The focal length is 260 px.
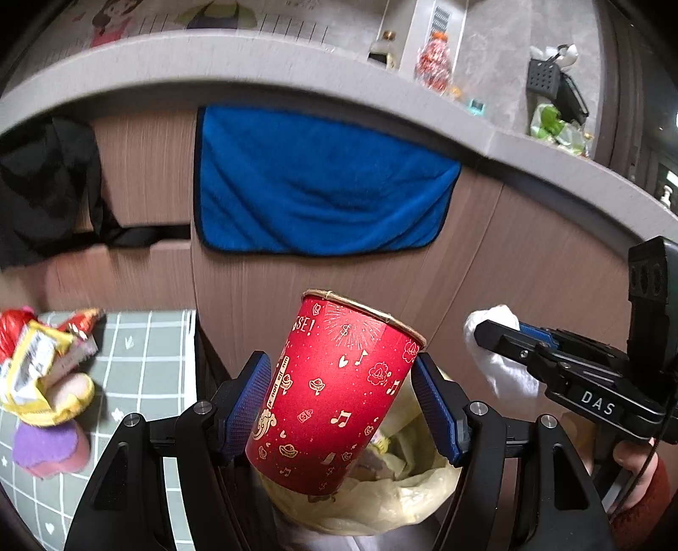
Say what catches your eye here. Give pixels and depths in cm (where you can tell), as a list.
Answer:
- grey gridded mat [143, 360]: 22.4 cm
- blue towel [321, 186]: 28.4 cm
- red paper cup [334, 399]: 8.9 cm
- yellow wrapper [38, 373]
- red wrapper [13, 326]

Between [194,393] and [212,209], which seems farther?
[212,209]

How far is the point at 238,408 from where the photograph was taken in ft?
0.247

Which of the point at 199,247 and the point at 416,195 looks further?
the point at 416,195

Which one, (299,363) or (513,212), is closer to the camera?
(299,363)

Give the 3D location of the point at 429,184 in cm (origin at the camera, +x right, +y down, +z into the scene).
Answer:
(12.9, -14.6, 33.9)

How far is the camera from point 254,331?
1.246ft

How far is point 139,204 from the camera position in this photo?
215mm

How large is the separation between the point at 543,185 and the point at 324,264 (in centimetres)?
34.5

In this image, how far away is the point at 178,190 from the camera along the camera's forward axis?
0.751 feet

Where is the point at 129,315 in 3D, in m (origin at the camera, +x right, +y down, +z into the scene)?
(-0.278, 0.038, 0.260)

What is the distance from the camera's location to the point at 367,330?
0.094m

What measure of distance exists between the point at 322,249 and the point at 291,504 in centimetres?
29.5

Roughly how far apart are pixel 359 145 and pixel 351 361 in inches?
10.38

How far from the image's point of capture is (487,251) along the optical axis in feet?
1.221

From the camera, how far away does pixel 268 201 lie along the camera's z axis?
0.270 metres

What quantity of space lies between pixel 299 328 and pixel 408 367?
0.049 meters

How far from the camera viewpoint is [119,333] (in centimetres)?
23.4
